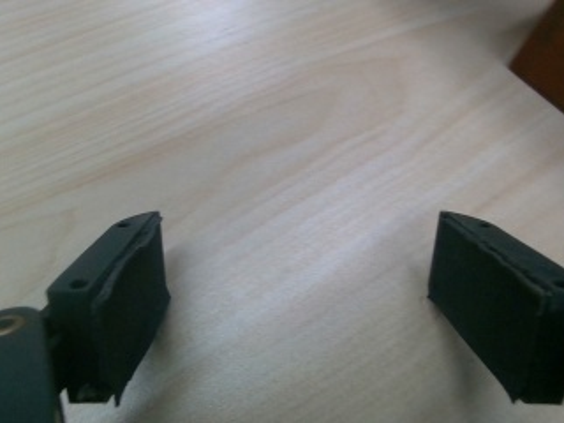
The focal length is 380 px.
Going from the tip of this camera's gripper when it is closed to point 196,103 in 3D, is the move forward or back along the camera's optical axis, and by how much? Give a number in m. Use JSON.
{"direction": "forward", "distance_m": 0.025}

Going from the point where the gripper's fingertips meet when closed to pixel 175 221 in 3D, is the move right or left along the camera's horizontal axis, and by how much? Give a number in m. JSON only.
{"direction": "left", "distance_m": 0.036}

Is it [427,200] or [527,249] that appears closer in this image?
[527,249]

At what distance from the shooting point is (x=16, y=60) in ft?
0.471

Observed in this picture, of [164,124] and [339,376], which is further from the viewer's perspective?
[164,124]

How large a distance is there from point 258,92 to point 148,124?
0.136 ft

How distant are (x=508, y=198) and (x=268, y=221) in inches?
3.05

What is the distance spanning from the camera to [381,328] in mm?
106

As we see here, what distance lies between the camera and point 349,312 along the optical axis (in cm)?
10.7

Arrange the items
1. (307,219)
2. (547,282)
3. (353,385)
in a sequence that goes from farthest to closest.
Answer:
(307,219) > (353,385) > (547,282)

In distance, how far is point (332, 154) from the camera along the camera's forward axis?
13.1cm

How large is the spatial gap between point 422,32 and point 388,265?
104mm

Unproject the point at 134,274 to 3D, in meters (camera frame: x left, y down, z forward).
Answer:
(0.029, 0.012, 0.074)

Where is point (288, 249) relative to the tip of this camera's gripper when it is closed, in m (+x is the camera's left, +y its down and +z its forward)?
(0.001, 0.004, 0.001)

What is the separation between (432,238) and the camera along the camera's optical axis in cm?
11.9

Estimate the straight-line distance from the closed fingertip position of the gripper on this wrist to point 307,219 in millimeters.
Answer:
9

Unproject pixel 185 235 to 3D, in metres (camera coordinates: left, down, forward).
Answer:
(0.029, 0.007, 0.115)

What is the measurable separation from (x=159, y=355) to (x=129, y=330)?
0.033 m

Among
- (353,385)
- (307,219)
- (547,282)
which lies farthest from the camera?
(307,219)

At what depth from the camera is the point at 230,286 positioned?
0.357ft

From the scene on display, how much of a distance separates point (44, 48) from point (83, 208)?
0.256 ft

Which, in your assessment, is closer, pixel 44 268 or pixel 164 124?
pixel 44 268

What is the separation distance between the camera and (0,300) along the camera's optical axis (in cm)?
10.3

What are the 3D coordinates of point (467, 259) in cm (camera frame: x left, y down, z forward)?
(-3.8, 1.0, 8.1)

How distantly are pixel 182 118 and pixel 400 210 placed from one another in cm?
8.1

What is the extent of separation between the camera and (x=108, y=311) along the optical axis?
0.209ft

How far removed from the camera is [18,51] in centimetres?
14.6
